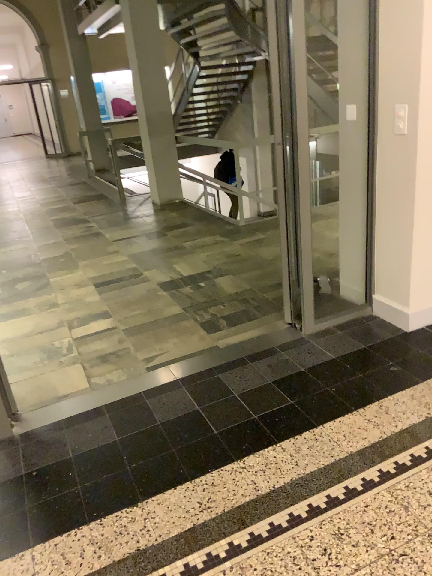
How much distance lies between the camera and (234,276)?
3.80 metres

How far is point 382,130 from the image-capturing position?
8.26 feet

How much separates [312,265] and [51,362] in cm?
184

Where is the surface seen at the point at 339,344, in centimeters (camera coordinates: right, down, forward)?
(69, 35, 265)

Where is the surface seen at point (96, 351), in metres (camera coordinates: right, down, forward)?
(-0.72, 0.42, 2.88)

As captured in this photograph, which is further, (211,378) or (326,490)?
(211,378)

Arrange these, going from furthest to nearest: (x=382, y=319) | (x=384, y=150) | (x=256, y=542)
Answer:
1. (x=382, y=319)
2. (x=384, y=150)
3. (x=256, y=542)

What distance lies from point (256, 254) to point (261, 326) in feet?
4.64

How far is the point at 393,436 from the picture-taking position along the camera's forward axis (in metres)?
1.94

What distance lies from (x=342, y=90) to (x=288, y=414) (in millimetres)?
1769

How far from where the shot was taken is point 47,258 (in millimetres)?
4750

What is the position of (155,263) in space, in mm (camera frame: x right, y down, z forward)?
(-540, -167, 4309)

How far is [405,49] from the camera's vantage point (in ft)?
7.36

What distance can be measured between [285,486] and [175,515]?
42cm

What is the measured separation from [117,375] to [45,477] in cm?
73

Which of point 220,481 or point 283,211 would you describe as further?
point 283,211

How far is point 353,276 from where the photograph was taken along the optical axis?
3057mm

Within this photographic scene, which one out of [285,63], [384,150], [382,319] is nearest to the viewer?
[285,63]

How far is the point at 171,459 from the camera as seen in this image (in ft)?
6.46

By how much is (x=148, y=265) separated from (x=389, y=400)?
2.62m

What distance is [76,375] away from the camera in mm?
2645

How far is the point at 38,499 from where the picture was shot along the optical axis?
184 cm

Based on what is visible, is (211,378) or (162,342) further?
(162,342)
